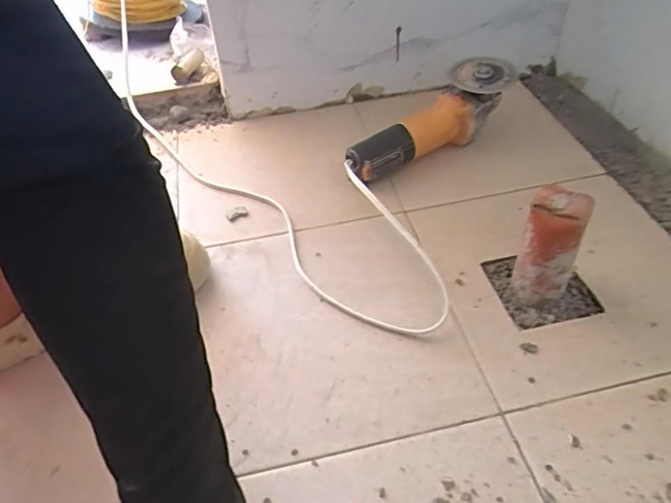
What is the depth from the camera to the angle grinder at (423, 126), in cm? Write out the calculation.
Edges: (363, 182), (512, 63)
True size across the line of sight ≈ 27.7 cm
Size in pixels = √((512 - 363)² + (182 - 63)²) = 191 px
Focal length ≈ 520 px
Depth = focal length · true size / size in pixels = 520 · 27.7 / 191 = 75.4 cm
